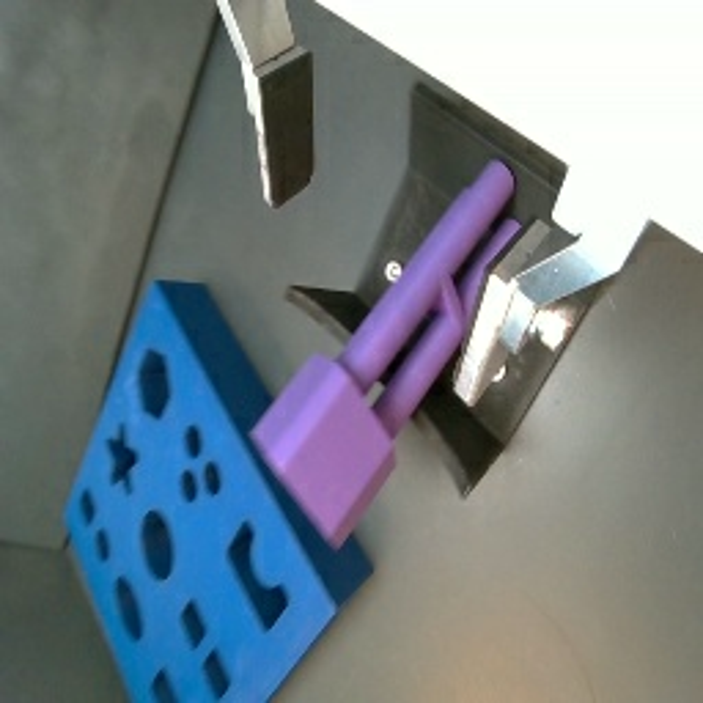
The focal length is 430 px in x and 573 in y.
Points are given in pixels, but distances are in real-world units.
1. What's the as-the-crow-flies distance from the spot at (221, 564) to the spot at (643, 295)? No need to be exact. Say it as you would aloud.
two hundred eighty-six millimetres
2. Compare the spot at (693, 383) with the spot at (396, 561): which one is closer to the camera?
the spot at (693, 383)
3. How far from the camera would you say the spot at (215, 578) is? No need to be exact. Say it as you would aloud.
three hundred seven millimetres
4. How much further from the camera does the spot at (221, 564) appear to be than the spot at (643, 295)? No need to be exact. Say it as you would aloud.
ninety-three millimetres
5. What distance is there between the spot at (490, 660) and the spot at (693, 383)? No need to be exact. Say it as you would aloud.
one hundred fifty-nine millimetres
6. Give me the range from the camera to the spot at (657, 278). No need to be exact. Say it as you would aloud.
two hundred seven millimetres
7. What distance separates the spot at (490, 660) from the camera? No need to be exact. Say it as you would aloud.
two hundred fifty-six millimetres
